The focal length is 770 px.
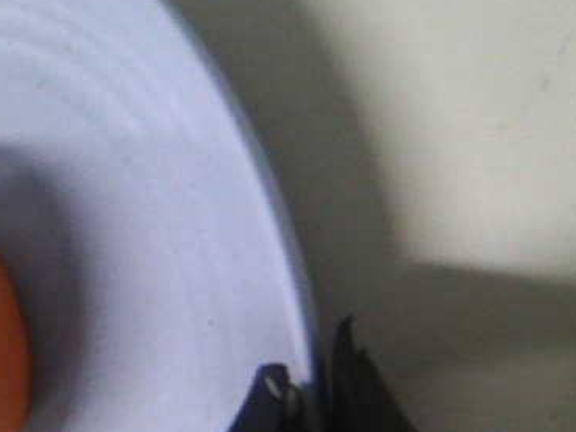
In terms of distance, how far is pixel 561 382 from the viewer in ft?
0.390

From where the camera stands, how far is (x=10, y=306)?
160 mm

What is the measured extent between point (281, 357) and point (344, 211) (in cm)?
3.0

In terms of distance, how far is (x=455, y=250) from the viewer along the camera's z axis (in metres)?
0.129

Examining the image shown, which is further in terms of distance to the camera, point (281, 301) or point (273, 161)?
point (273, 161)

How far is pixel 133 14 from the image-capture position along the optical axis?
14.0 cm

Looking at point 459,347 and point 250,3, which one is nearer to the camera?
point 459,347

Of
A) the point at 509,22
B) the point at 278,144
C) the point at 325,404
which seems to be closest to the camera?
the point at 325,404

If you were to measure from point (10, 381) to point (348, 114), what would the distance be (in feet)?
0.277

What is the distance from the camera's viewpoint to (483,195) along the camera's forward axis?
0.127 metres

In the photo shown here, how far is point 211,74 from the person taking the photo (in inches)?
5.20

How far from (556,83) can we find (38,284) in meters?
0.111

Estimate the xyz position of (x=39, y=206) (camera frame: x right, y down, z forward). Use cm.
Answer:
(-5.3, -0.2, 16.5)

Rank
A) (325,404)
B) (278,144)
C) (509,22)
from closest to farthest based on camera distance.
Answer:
(325,404)
(509,22)
(278,144)

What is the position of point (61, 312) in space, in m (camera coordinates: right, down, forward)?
(-0.047, 0.020, 0.162)

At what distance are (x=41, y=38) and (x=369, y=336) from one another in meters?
0.090

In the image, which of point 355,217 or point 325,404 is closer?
point 325,404

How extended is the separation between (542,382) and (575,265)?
0.75 inches

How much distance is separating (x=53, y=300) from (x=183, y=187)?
0.042 meters

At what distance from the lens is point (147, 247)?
0.493 ft

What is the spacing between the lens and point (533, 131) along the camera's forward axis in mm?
123

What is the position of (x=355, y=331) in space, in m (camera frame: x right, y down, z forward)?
(0.012, 0.021, 0.139)

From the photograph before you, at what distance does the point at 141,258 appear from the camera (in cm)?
15.1
